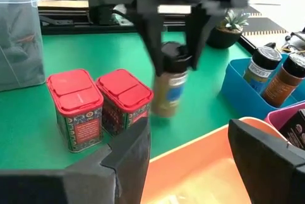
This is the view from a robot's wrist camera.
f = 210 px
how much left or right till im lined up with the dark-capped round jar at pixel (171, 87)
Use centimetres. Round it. left: 1
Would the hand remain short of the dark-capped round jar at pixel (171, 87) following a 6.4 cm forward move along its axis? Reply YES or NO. YES.
